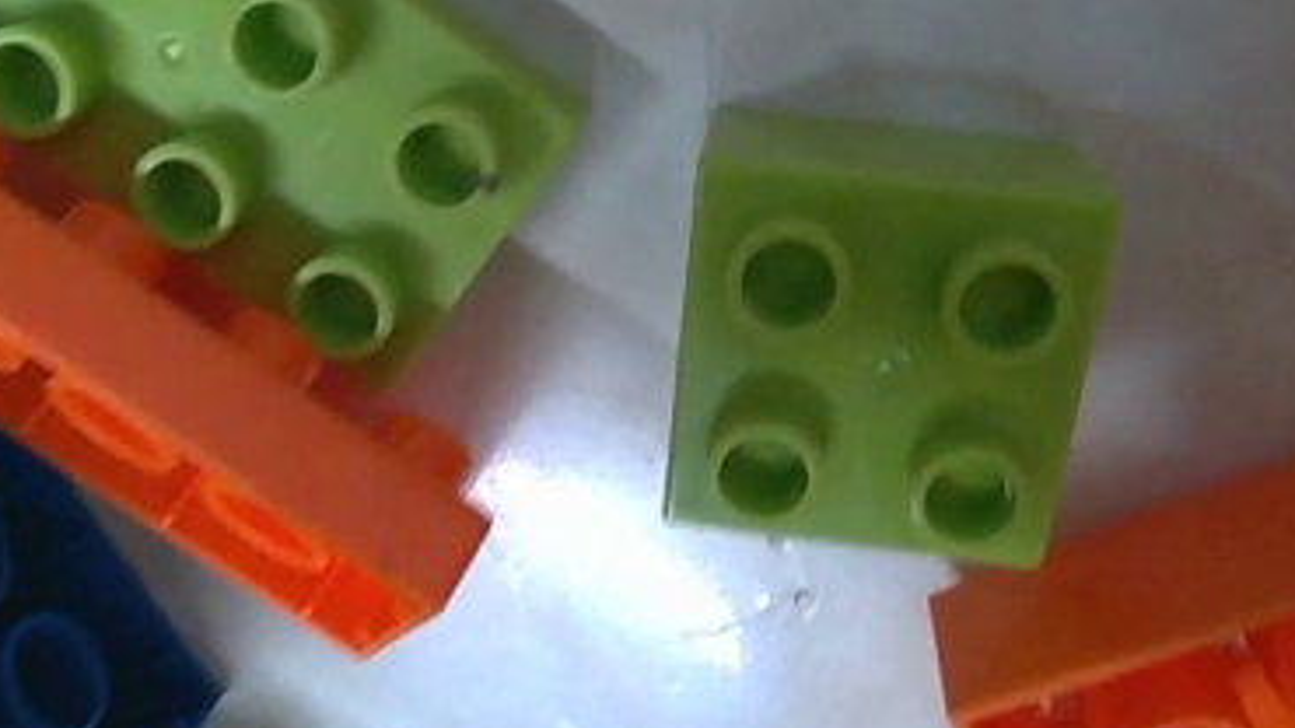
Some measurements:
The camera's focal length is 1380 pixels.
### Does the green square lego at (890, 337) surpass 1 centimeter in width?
Yes

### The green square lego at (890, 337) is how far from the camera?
Maybe 10.7 centimeters.

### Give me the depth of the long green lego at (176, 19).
Somewhere near 11.4 centimeters.

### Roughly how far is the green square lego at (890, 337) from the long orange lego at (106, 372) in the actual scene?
approx 6.1 centimeters

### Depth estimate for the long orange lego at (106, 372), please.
The depth is 10.6 centimeters.

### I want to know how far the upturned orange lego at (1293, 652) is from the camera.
11.1 centimeters from the camera.

